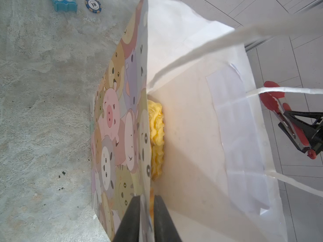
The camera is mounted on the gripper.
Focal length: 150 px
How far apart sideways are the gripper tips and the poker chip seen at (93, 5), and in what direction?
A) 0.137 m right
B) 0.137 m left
B) 0.137 m left
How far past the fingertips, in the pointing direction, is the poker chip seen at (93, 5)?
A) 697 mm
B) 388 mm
B) 388 mm
